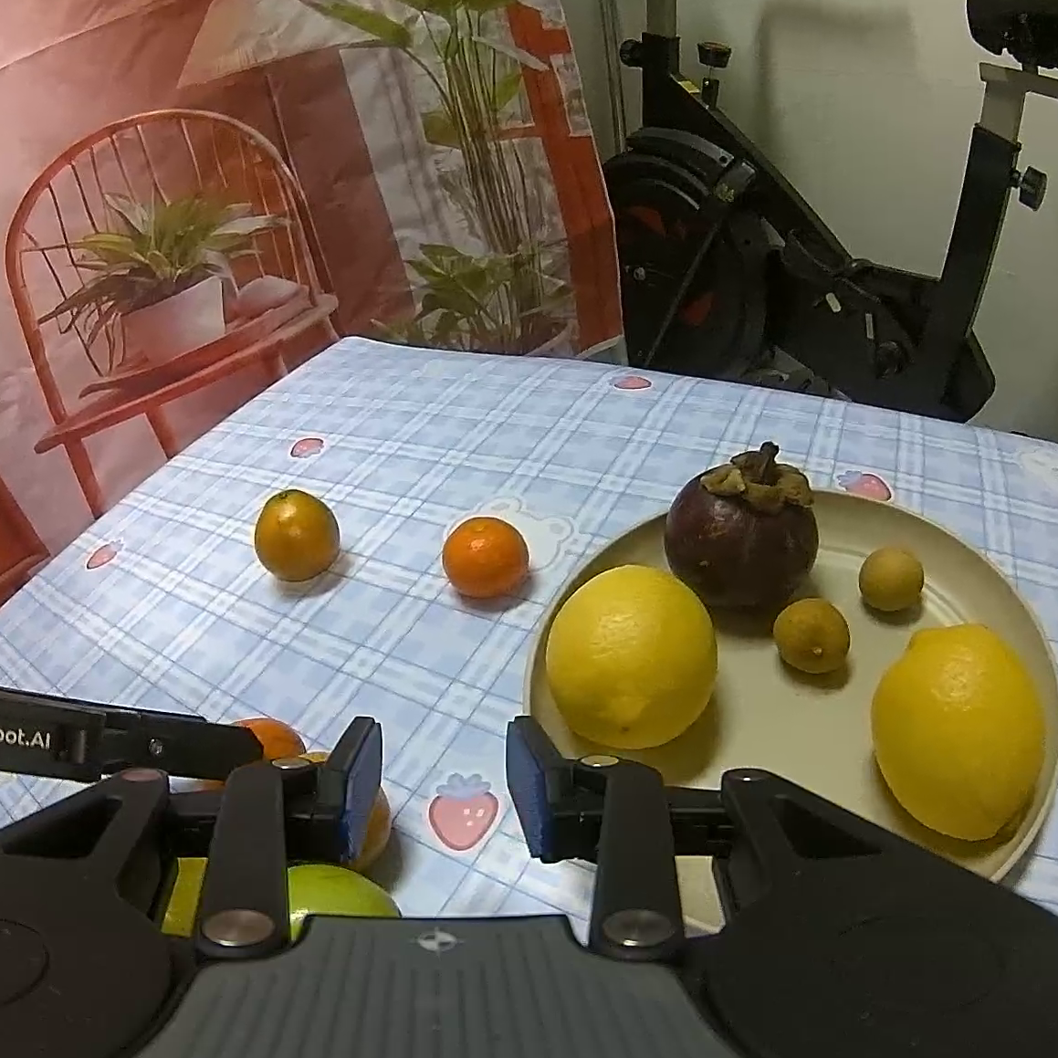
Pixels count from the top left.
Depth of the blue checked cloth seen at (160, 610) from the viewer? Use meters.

About 0.355 m

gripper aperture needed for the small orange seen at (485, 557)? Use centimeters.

About 3.7 cm

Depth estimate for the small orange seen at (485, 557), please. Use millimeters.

About 285 mm

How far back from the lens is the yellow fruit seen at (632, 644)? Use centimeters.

About 19.3 cm

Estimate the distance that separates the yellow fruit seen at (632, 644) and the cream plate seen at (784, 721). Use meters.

About 0.071 m

